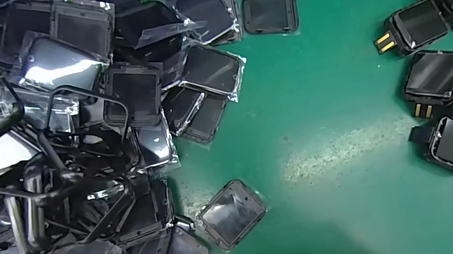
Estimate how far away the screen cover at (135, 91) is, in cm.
18.2
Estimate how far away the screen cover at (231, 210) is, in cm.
19.6
